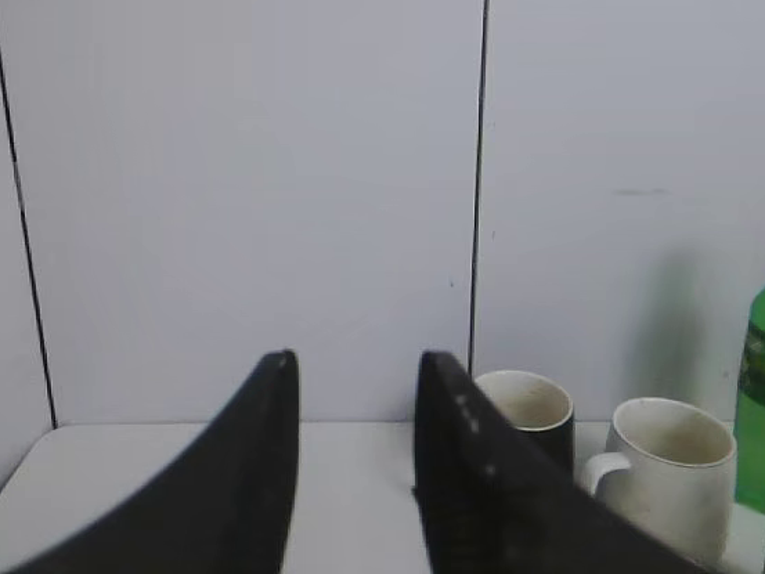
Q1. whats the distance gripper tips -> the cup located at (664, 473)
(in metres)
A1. 0.440 metres

